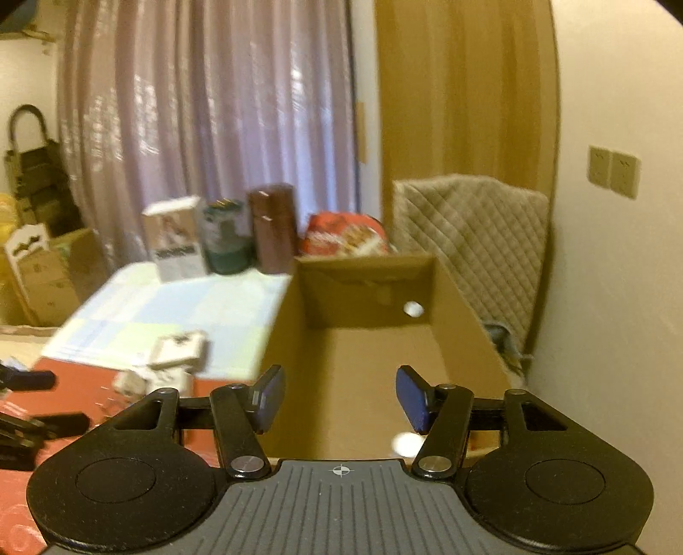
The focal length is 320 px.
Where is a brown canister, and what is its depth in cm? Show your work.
Pixel: (273, 212)
Opposite edges: (252, 231), (297, 226)
Size in pixels = sqrt((297 - 252)^2 + (231 - 226)^2) = 45 px
Actual size: about 10.0 cm
Distance = focal length * actual size / size in pixels = 320 * 10.0 / 45 = 71.1 cm
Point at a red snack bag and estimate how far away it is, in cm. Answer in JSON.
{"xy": [333, 234], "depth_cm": 68.5}
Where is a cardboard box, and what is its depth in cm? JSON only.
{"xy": [171, 224], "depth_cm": 64.8}
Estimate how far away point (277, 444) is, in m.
0.291
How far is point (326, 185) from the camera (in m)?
1.550
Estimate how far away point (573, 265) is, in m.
0.666
